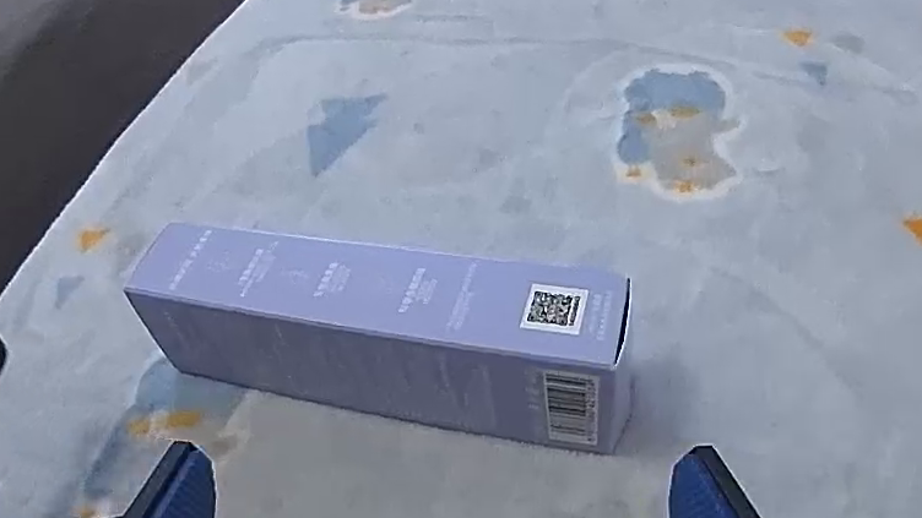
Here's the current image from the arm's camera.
**Question:** Let's figure out how wide the long purple Zootopia toothpaste box @ (506, 349) is.
**Answer:** 5.1 centimetres

**Question:** From where this photo was taken, how far away is the long purple Zootopia toothpaste box @ (506, 349)?
**Answer:** 18.4 centimetres

